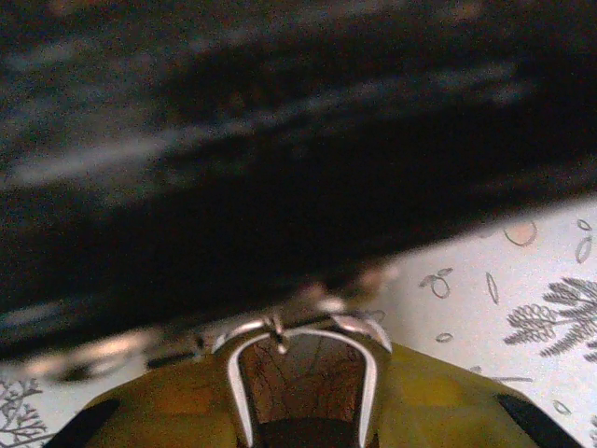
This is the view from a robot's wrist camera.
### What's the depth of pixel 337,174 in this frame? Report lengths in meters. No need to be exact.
Approx. 0.10 meters.

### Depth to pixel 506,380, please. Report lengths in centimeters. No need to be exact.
Approx. 10 centimeters.

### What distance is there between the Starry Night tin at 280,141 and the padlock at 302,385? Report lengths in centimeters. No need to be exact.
Approx. 7 centimeters.

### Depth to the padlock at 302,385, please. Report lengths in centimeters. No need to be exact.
Approx. 10 centimeters.

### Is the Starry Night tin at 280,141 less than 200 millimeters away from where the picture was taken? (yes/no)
Yes.

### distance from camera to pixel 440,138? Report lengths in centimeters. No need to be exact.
Approx. 10 centimeters.

